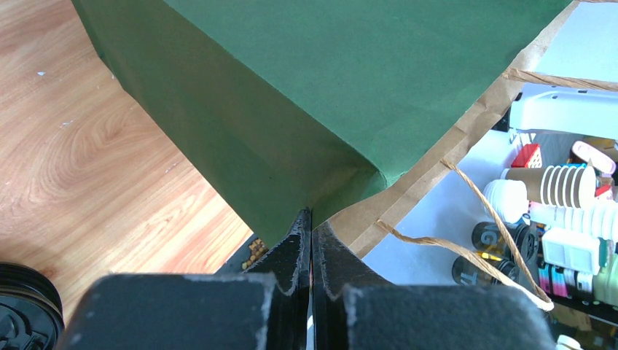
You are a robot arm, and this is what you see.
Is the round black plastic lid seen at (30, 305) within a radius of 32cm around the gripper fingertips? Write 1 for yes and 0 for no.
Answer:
1
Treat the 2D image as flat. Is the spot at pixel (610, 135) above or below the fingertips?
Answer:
above
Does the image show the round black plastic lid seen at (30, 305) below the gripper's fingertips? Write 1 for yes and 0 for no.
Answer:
1
